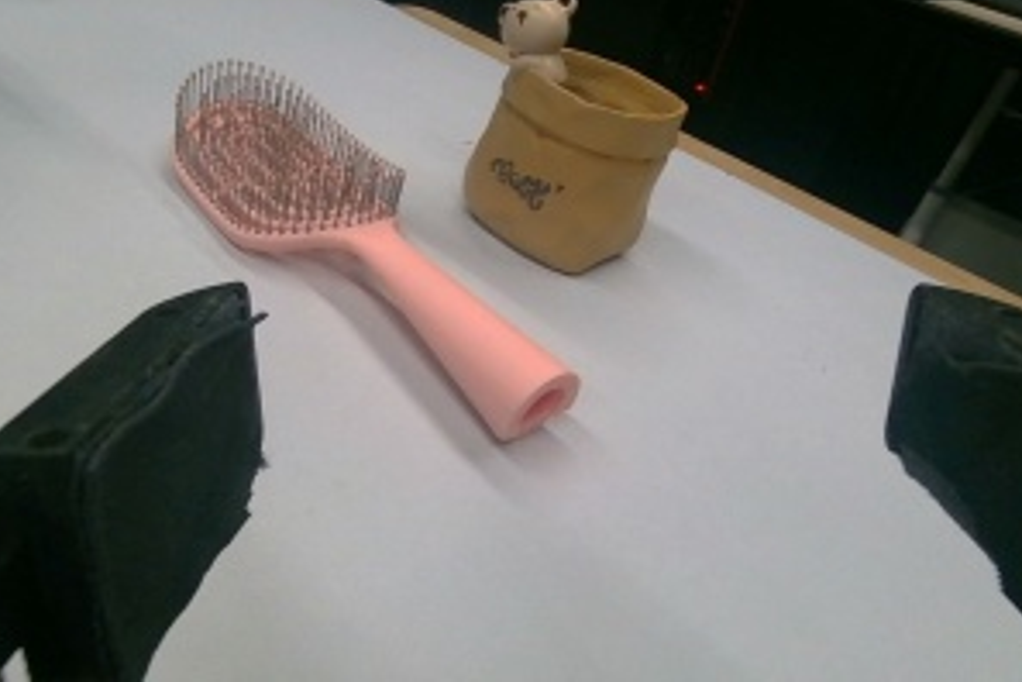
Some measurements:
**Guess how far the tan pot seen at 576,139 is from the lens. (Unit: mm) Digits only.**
299

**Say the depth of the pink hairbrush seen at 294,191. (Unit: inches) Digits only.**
11.8

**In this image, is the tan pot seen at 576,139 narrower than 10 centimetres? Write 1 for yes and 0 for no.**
1

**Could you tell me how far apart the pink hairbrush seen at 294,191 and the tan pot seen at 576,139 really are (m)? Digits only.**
0.115

